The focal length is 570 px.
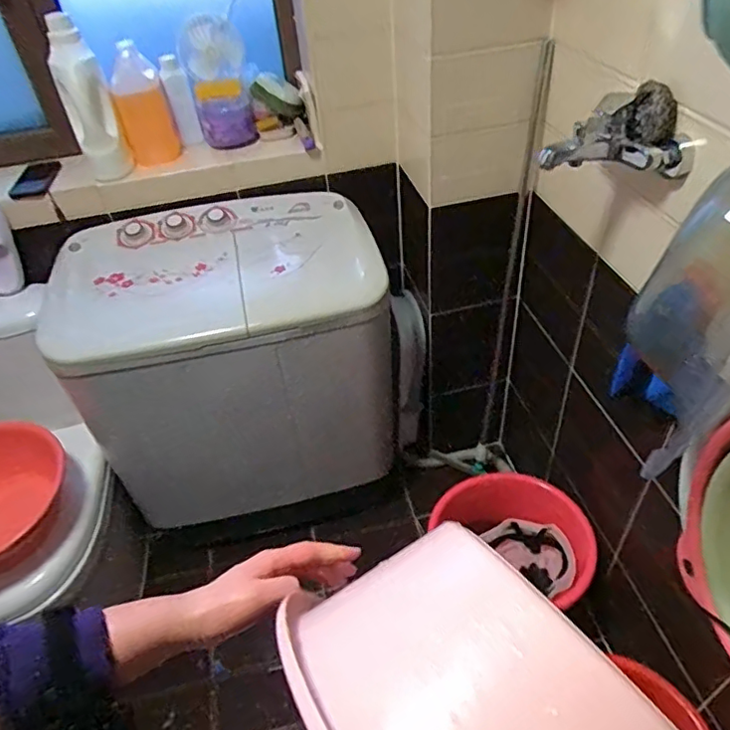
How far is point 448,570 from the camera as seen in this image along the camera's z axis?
0.415 meters

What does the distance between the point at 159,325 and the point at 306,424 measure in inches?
16.73

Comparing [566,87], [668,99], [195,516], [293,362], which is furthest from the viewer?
[195,516]

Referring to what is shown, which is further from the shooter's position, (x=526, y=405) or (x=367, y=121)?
(x=526, y=405)

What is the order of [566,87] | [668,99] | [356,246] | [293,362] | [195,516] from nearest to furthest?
[668,99] < [566,87] < [293,362] < [356,246] < [195,516]

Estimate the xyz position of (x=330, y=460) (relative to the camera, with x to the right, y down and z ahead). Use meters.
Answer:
(-0.094, 0.262, 1.565)

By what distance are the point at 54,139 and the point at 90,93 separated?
0.306 metres

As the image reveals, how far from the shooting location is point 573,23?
0.985m

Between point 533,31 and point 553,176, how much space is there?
0.941 ft

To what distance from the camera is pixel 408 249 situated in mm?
1578

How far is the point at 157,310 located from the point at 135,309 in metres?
0.048

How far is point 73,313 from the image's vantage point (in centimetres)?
132.7

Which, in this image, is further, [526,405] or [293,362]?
[526,405]

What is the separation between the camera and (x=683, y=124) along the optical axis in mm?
782

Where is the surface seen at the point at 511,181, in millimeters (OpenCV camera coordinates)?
(317, -397, 1225)

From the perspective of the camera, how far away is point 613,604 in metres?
1.277

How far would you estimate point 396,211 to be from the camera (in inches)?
60.20

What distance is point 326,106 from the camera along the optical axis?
4.263ft

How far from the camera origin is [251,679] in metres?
1.426

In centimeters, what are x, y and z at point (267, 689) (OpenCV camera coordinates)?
(-23.8, 79.1, 140.1)

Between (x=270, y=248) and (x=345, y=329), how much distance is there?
29.3 centimetres

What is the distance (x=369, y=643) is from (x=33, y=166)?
163.3cm

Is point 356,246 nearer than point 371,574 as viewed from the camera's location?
No
